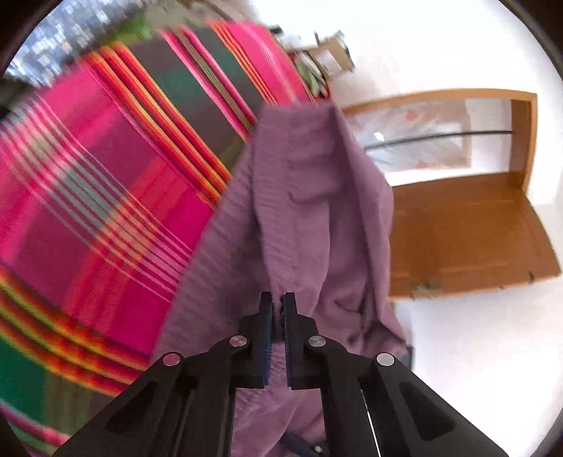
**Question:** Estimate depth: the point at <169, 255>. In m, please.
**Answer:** about 0.085 m

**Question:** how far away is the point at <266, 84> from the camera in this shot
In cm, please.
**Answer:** about 16.1 cm

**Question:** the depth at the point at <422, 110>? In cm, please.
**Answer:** about 106.5 cm

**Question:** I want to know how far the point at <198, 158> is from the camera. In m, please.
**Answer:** about 0.100 m

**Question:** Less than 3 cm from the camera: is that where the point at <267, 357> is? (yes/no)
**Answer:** no

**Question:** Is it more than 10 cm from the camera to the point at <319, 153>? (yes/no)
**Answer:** yes

